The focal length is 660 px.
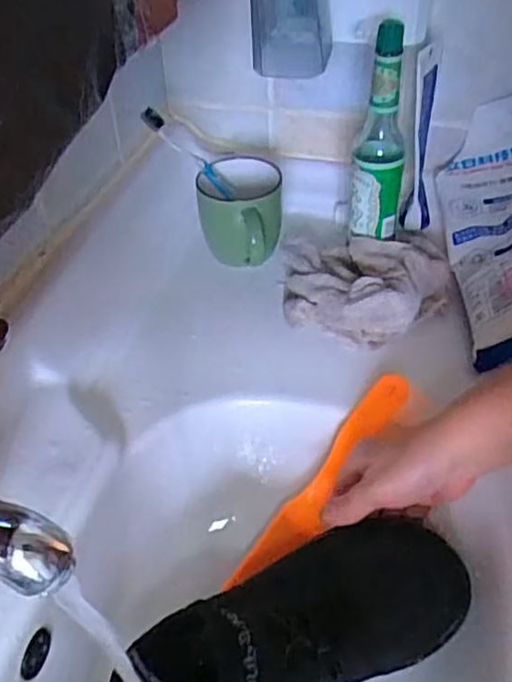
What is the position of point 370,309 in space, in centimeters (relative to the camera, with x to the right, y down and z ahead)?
(9.6, -2.7, 55.4)

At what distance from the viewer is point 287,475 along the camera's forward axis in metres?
0.579

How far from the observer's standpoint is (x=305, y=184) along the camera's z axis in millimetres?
752

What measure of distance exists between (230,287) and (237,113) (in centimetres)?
23.1

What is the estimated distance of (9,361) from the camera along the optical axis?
52.6 centimetres

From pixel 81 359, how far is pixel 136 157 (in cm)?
25.0

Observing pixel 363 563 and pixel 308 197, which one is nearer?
pixel 363 563

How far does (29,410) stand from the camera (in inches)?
20.31

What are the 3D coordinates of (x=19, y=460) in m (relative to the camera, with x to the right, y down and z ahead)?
(-0.175, 0.088, 0.492)

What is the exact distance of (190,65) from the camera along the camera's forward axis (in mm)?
695

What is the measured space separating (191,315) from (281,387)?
0.117m

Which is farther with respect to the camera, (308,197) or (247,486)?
(308,197)

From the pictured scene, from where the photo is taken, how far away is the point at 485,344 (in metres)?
0.558

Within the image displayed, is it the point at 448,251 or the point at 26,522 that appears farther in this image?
the point at 448,251

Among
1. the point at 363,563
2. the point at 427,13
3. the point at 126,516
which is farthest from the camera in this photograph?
the point at 427,13

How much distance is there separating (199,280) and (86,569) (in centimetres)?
28.1

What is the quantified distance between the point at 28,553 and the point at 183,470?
259 millimetres

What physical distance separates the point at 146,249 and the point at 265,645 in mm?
377

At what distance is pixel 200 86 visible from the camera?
0.720 metres

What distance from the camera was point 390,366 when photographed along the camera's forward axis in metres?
0.574

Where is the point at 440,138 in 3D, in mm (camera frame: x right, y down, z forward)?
(199, -219, 699)

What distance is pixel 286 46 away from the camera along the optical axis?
0.567m

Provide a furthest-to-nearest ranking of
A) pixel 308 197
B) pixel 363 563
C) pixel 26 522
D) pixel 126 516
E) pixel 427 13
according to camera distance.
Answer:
pixel 308 197, pixel 427 13, pixel 126 516, pixel 363 563, pixel 26 522
